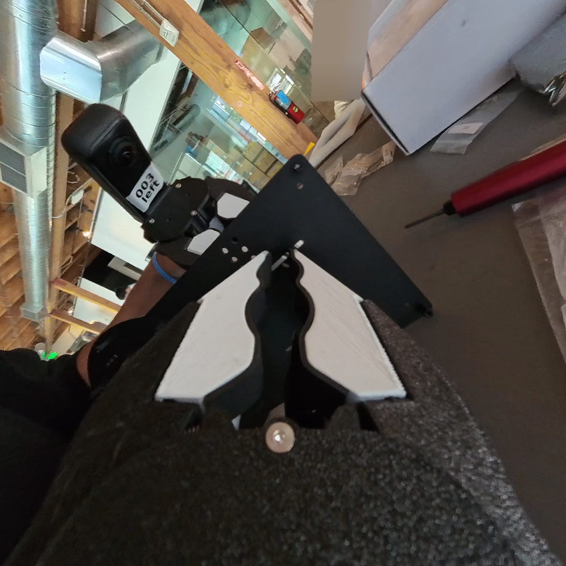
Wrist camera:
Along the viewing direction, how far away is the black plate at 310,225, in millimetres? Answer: I'd estimate 147 millimetres.
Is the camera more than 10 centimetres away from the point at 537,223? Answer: yep
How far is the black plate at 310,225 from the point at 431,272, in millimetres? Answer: Straight line: 99 millimetres.
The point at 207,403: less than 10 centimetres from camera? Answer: yep
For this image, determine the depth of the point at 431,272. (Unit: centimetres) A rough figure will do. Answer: The camera is 18 centimetres from the point at 431,272.
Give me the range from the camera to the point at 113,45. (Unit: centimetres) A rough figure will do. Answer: Roughly 230 centimetres from the viewpoint.
